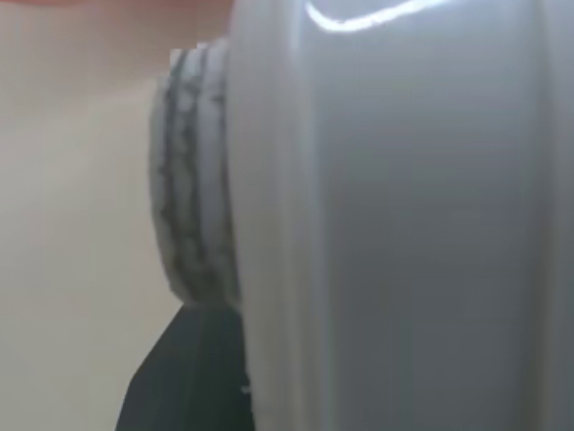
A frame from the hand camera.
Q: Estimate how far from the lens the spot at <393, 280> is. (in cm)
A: 5.5 cm
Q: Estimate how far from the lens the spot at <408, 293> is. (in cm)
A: 5.6 cm
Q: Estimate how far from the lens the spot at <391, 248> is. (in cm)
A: 5.5 cm
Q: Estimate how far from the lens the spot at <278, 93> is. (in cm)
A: 5.4 cm
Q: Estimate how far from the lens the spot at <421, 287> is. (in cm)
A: 5.5 cm
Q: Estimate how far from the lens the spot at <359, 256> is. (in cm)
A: 5.5 cm
